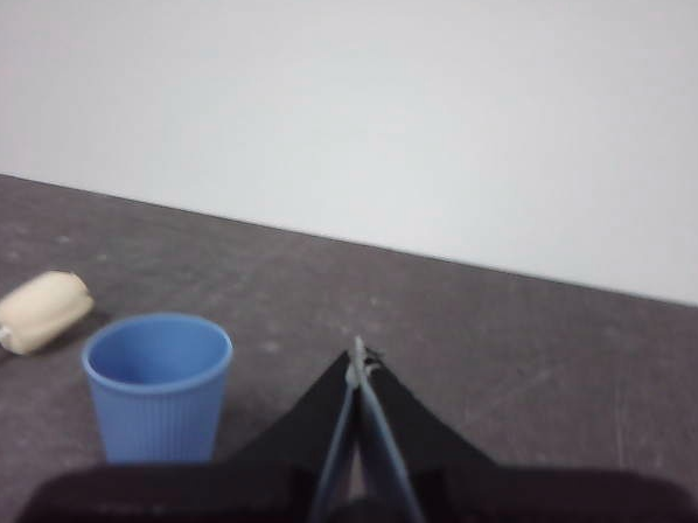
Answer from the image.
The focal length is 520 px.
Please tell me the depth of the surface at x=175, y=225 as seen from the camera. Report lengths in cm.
About 77.4 cm.
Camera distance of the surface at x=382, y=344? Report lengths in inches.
Estimated at 21.4 in.
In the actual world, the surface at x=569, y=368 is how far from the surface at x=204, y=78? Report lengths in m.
Estimated: 0.603 m.
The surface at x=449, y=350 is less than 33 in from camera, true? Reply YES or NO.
YES
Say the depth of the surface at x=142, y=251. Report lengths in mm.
It's roughly 682 mm from the lens.
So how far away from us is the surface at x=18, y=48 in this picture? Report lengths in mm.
Depth: 785 mm.
